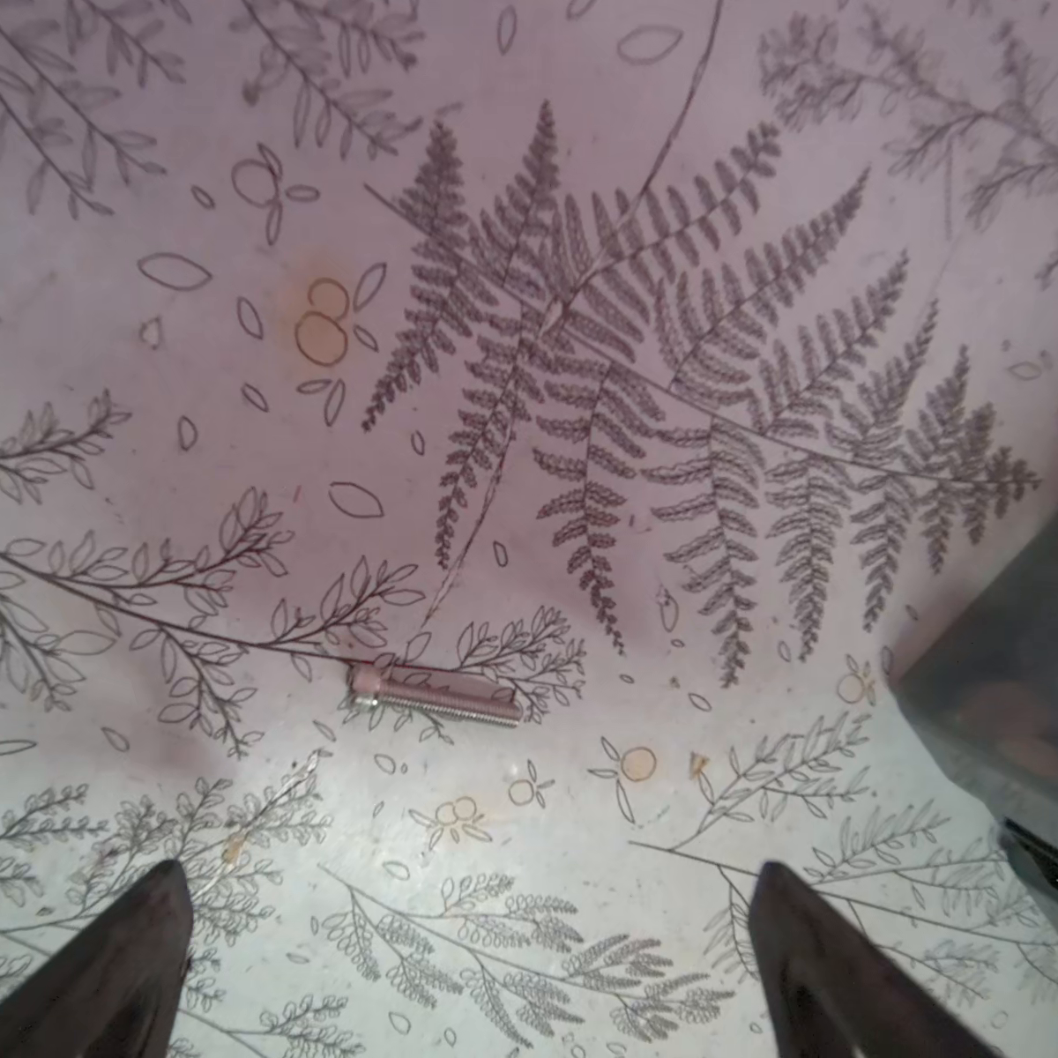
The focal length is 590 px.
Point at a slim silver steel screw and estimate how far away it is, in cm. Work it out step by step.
Position in the image: (376, 692)
Opposite edges: (349, 683), (521, 712)
Apparent size = sqrt((521 - 349)^2 + (712 - 683)^2) = 174 px
Real size ≈ 3.5 cm
Depth = focal length * real size / apparent size = 590 * 3.5 / 174 = 11.9 cm
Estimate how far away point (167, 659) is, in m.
0.109
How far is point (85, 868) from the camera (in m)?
0.113
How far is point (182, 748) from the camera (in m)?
0.113
